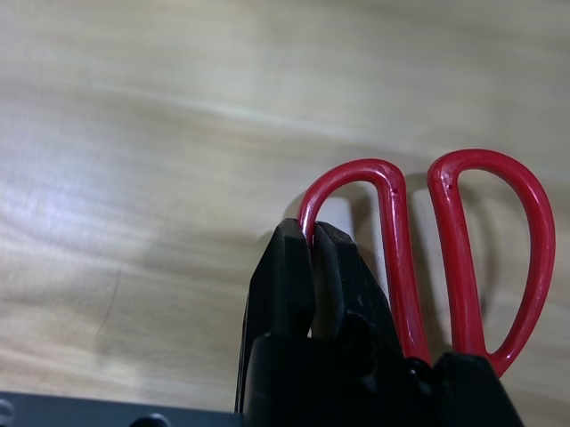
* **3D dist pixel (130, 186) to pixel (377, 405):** 14.4 centimetres
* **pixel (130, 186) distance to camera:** 16.3 centimetres
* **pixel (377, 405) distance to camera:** 5.6 centimetres
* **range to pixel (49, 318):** 15.3 centimetres
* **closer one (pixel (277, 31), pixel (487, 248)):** pixel (487, 248)
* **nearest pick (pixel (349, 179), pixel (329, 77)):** pixel (349, 179)
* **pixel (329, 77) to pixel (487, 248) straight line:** 10.6 centimetres
